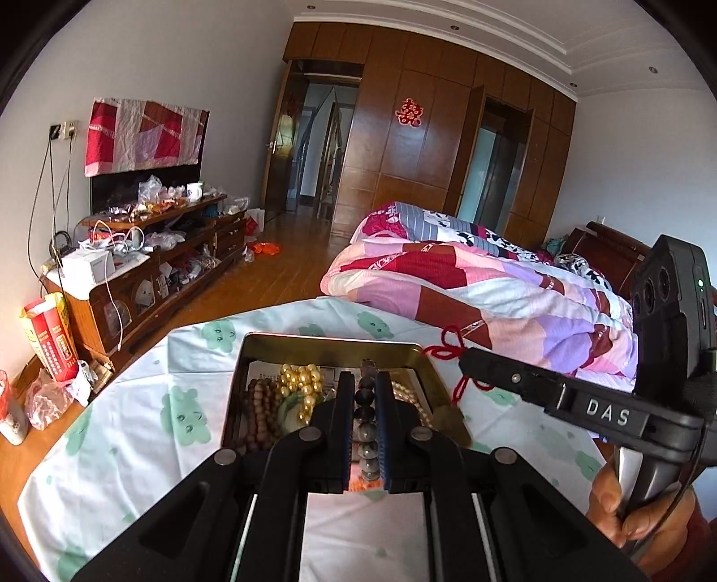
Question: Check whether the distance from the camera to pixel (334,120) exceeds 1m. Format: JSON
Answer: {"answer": true}

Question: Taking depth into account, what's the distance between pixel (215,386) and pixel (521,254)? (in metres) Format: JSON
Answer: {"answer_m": 2.00}

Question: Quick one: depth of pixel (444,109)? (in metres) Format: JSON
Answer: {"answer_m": 2.36}

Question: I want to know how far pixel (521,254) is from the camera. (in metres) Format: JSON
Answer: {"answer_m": 1.70}

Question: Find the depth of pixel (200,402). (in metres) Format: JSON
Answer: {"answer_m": 0.22}

